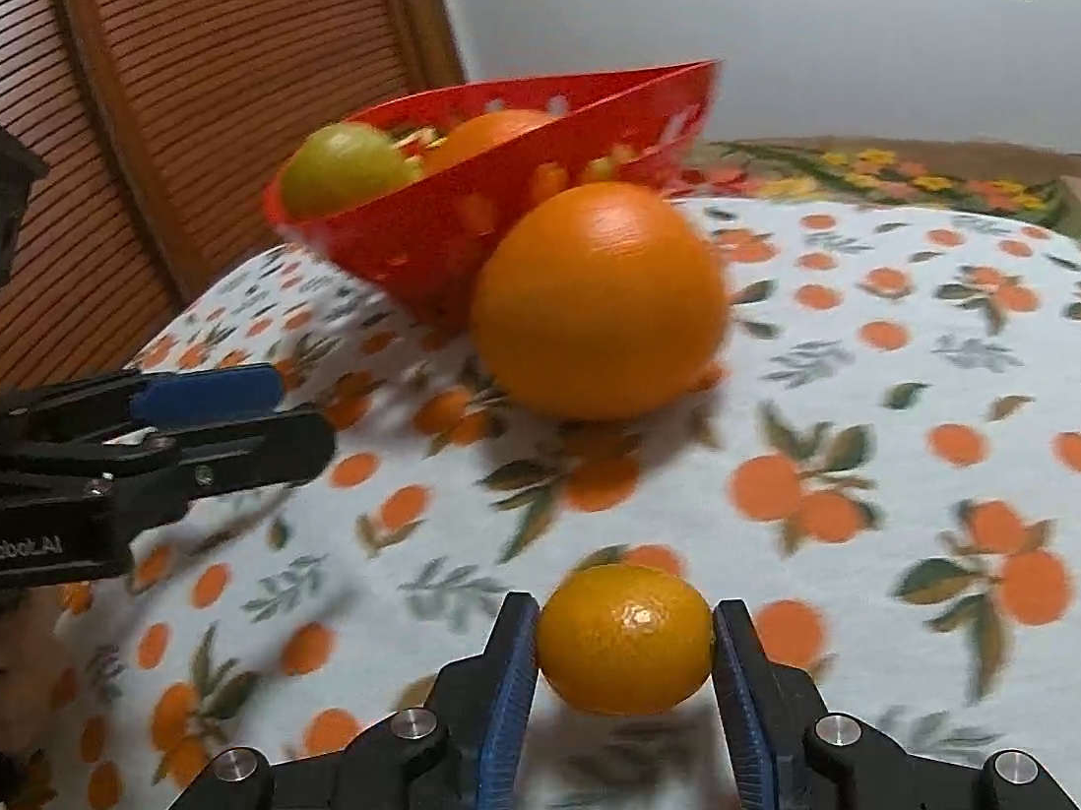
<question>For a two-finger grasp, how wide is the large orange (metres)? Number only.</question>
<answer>0.087</answer>
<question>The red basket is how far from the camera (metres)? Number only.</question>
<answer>0.190</answer>
